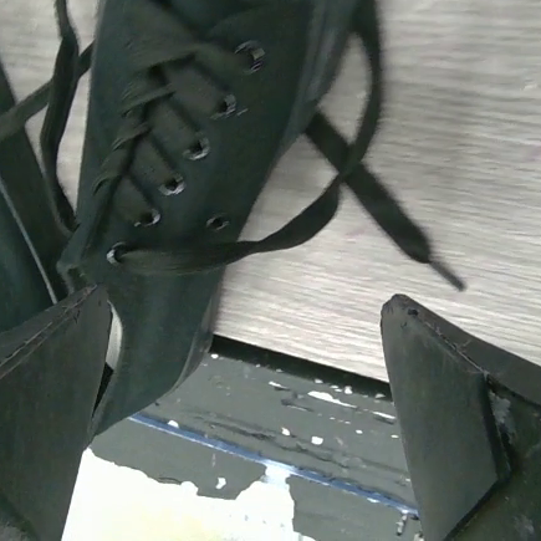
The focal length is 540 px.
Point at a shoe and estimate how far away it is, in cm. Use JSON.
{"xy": [226, 21], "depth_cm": 16.4}
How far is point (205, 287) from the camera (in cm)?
21.6
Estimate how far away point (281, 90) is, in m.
0.175
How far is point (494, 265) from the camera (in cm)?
20.6
